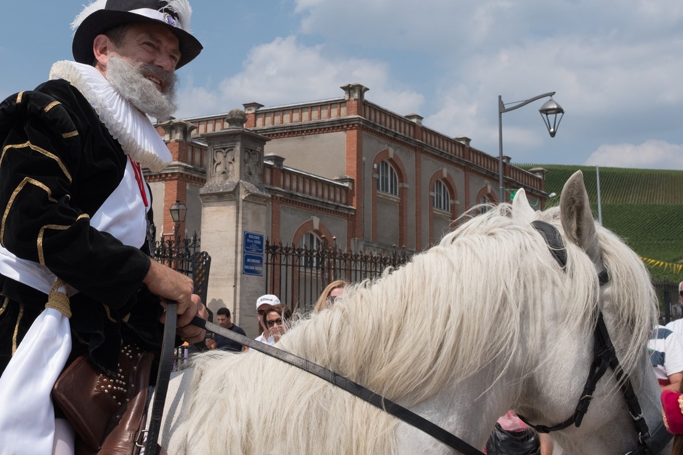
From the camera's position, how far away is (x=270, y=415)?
222cm

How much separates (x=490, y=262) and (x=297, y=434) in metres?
0.69

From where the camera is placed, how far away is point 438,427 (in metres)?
2.27

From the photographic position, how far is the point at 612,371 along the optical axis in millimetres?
2431

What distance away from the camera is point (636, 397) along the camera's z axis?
2465 mm

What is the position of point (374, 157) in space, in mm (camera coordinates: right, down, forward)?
(1284, -2830, 33765)

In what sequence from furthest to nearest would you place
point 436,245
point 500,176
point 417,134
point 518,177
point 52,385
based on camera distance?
1. point 518,177
2. point 417,134
3. point 500,176
4. point 436,245
5. point 52,385

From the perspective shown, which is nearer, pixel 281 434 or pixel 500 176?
pixel 281 434

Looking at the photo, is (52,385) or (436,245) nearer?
(52,385)

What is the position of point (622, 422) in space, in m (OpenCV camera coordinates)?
(0.76, 0.52, 2.47)

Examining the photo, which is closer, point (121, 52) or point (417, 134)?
point (121, 52)

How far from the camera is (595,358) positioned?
95.4 inches

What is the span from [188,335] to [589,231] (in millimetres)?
1161

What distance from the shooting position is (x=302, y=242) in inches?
1132

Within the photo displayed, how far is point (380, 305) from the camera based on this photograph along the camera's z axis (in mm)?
2315

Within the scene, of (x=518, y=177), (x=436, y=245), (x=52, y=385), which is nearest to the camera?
(x=52, y=385)

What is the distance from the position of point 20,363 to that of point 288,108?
1292 inches

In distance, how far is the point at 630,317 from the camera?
8.06 ft

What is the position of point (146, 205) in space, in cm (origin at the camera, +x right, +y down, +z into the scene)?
(-59, -7, 248)

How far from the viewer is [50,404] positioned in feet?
6.88

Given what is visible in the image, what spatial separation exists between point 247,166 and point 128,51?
35.3ft

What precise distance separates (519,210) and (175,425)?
119 centimetres

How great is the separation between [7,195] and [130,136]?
0.41m
